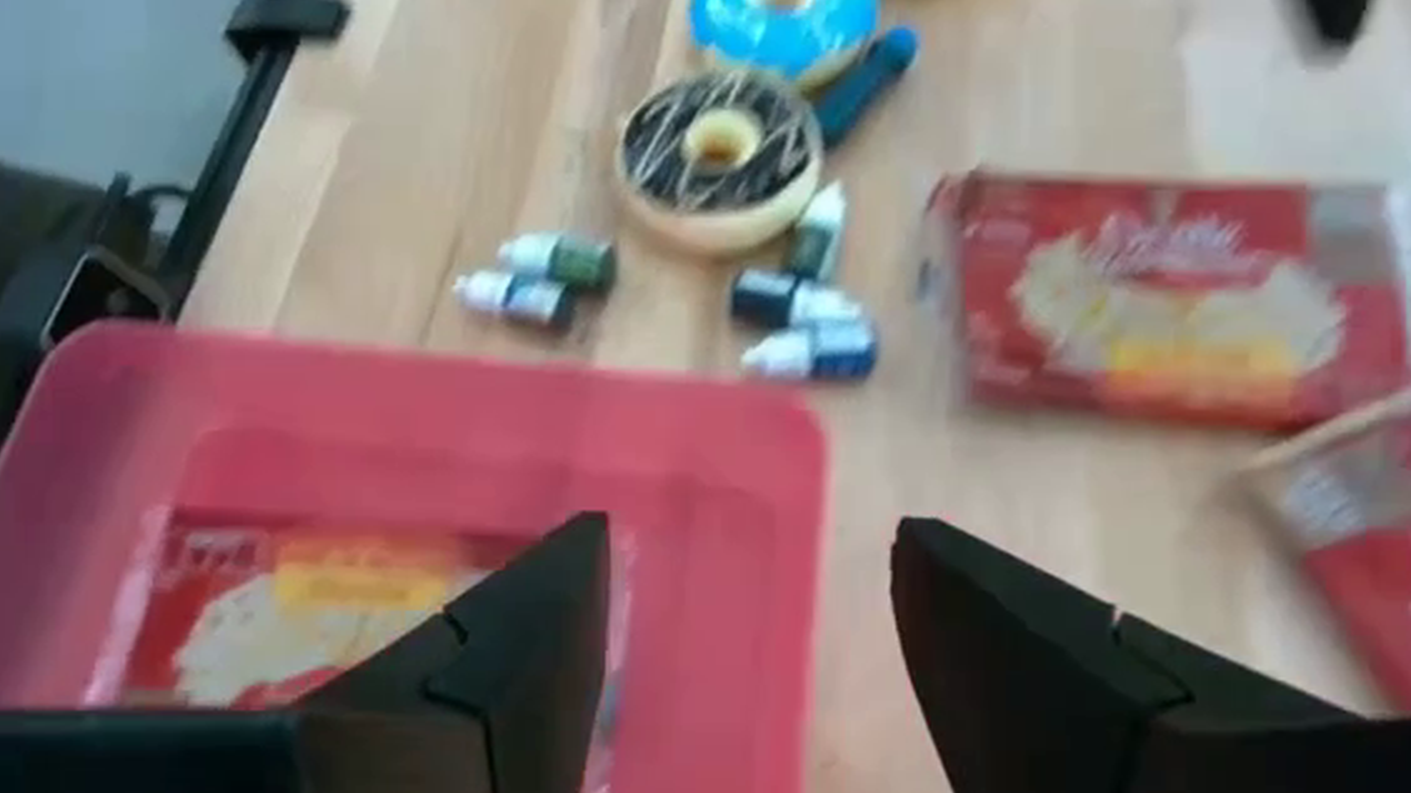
Query: how big is the red popcorn packet at (x=1184, y=301) lengthwise
Result: 6.2 in
Query: Estimate the camera's range to the red popcorn packet at (x=1184, y=301).
Result: 11.5 in
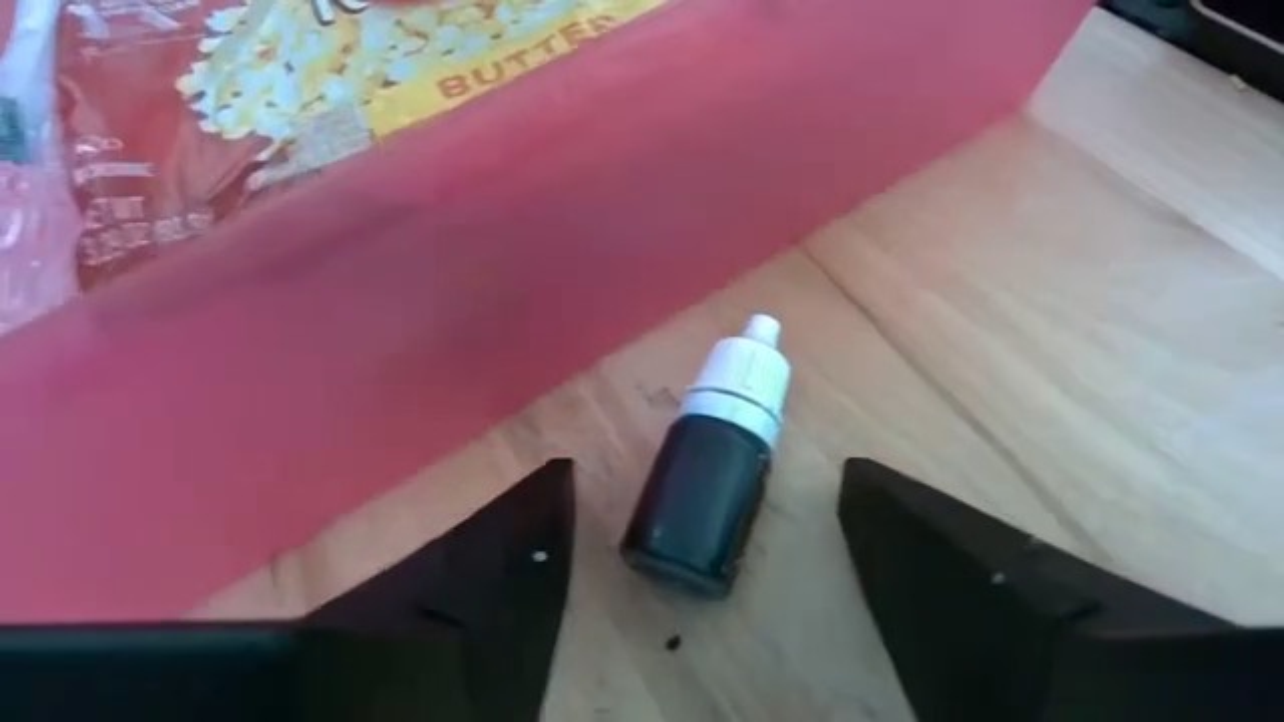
Query: Estimate the camera's range to the small bottle.
Result: 3.8 in
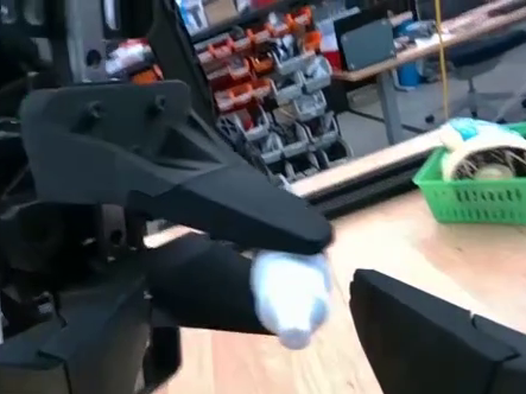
Query: Estimate the camera's range to the small bottle.
Result: 3.0 in
